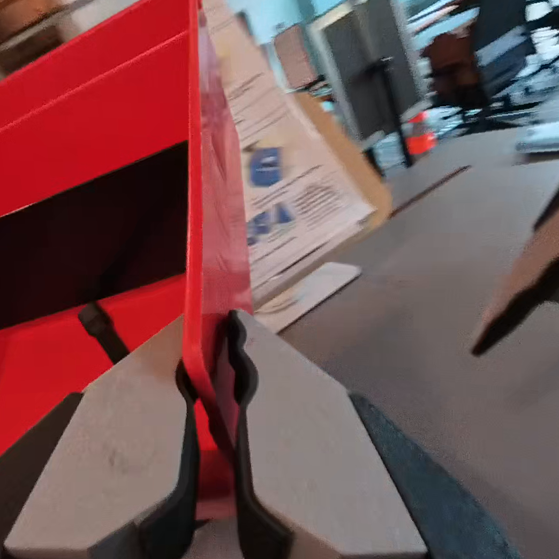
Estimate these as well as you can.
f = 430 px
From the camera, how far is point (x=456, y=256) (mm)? 633 millimeters or so.
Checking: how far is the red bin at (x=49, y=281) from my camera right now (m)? Roughly 0.254 meters from the viewpoint.
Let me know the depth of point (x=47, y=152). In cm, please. Estimated at 32.0 centimeters.
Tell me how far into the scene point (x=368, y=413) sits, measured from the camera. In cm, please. It's about 9.0 centimeters away.
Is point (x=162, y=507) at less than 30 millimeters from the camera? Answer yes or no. no
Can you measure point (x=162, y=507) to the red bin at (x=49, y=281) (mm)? Close to 231 millimeters.
